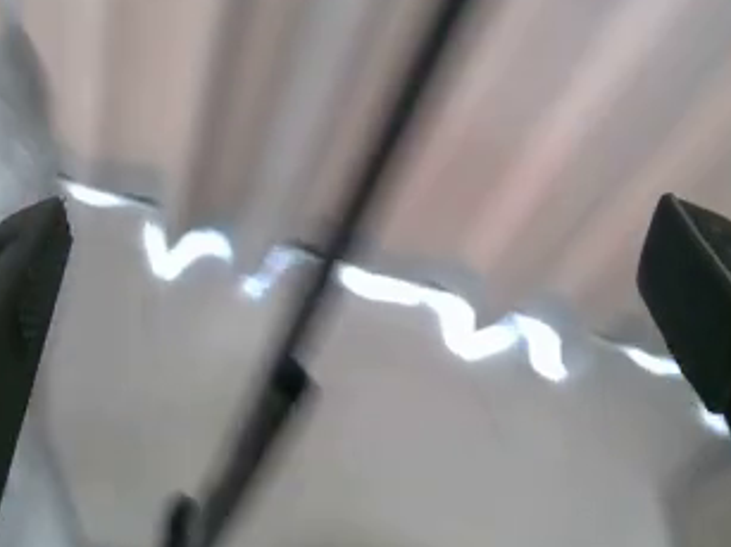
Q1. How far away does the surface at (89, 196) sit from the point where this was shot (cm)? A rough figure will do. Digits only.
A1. 139

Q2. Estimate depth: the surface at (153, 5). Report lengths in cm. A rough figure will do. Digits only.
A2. 108

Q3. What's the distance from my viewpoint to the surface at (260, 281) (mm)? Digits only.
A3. 1455

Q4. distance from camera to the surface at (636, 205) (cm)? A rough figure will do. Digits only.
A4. 133

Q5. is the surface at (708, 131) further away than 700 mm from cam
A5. yes

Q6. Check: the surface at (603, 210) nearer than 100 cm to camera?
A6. no

